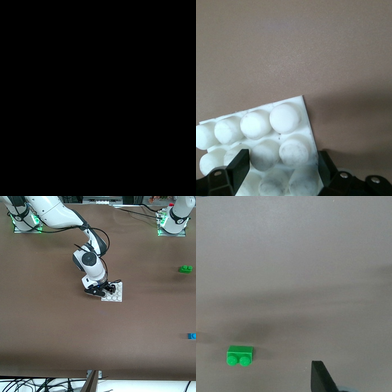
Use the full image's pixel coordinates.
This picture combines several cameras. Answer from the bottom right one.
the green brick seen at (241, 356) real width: 6.4 cm
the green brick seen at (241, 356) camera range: 53.7 cm
